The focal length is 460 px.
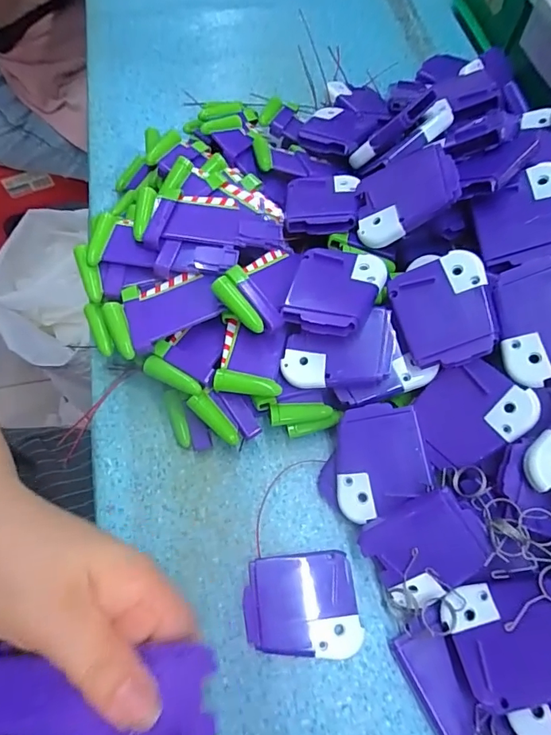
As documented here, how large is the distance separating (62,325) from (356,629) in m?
0.72

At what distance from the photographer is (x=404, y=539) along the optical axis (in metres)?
0.24

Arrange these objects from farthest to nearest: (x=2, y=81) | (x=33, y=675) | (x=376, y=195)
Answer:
1. (x=2, y=81)
2. (x=376, y=195)
3. (x=33, y=675)

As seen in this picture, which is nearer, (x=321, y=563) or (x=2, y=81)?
(x=321, y=563)

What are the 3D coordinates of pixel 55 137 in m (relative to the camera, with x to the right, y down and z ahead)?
(-0.323, -0.338, 0.671)

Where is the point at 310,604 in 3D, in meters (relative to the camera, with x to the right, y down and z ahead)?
(0.019, 0.129, 0.249)

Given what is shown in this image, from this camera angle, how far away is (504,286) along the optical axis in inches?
9.62

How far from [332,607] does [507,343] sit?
0.17 metres

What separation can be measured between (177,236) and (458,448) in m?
0.21

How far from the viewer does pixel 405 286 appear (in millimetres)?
264

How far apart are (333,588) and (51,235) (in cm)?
80.1

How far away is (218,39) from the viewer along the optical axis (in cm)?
45.0

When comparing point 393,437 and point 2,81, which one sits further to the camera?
point 2,81

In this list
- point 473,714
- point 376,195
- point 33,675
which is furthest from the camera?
point 376,195

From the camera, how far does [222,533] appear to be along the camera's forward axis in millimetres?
270

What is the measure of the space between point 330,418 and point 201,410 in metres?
0.08

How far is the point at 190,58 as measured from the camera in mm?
440

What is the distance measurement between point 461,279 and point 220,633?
0.774ft

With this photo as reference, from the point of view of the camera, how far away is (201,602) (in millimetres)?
256

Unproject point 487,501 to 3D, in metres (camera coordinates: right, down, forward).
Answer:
(0.108, 0.068, 0.233)

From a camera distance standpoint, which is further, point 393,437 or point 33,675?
point 393,437

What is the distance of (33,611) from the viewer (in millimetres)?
175

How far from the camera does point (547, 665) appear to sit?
203mm
